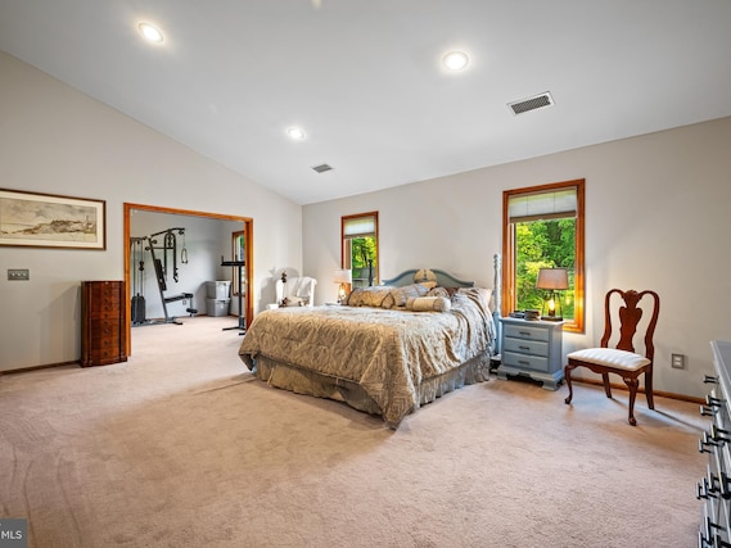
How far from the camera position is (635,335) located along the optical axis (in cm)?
378

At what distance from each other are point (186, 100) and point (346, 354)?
12.4 ft

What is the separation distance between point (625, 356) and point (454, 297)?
1769 mm

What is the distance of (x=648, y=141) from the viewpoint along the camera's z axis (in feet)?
12.2

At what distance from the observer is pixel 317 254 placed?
7200mm

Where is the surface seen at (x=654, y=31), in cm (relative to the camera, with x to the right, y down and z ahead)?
(204, -172, 265)

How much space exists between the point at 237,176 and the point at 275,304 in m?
2.41

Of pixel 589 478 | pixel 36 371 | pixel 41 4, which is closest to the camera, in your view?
pixel 589 478

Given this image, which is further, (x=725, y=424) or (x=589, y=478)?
(x=589, y=478)

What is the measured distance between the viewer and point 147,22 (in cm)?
330

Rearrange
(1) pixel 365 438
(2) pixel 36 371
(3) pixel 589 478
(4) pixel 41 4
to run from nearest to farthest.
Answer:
(3) pixel 589 478 → (1) pixel 365 438 → (4) pixel 41 4 → (2) pixel 36 371

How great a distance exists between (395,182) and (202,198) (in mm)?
3163

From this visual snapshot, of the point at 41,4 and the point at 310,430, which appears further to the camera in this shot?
the point at 41,4

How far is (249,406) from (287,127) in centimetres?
345

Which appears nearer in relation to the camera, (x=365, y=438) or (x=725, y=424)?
(x=725, y=424)

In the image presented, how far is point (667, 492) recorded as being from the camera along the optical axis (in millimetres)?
2067

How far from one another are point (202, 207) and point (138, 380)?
117 inches

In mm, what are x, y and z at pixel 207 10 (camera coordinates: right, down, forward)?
(-1365, -2267, 3036)

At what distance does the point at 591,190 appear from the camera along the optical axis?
13.3 ft

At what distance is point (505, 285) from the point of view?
467cm

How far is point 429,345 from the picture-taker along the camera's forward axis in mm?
3273

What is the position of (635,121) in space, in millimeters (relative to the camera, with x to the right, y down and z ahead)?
(2584, -1472, 3587)

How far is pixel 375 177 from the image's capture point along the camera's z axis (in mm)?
5696
